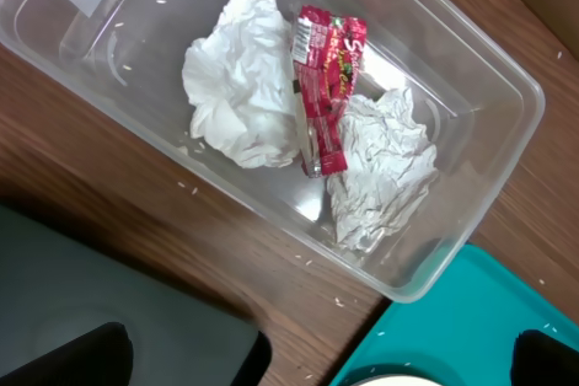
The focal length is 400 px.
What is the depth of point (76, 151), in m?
0.324
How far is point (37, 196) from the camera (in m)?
0.321
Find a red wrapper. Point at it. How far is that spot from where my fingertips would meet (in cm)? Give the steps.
Where the fingertips would meet: pixel (319, 345), depth: about 9.5 cm
Red wrapper: pixel (325, 86), depth: about 32.6 cm
Forward = object depth - fingertip depth = 32.6 - 9.5 = 23.1 cm
Right of the fingertips: about 0.2 cm
Down from the fingertips: about -13.0 cm
Distance = sqrt(forward^2 + right^2 + down^2) = sqrt(23.1^2 + 0.2^2 + (-13.0)^2) = 26.5 cm
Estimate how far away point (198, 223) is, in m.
0.348
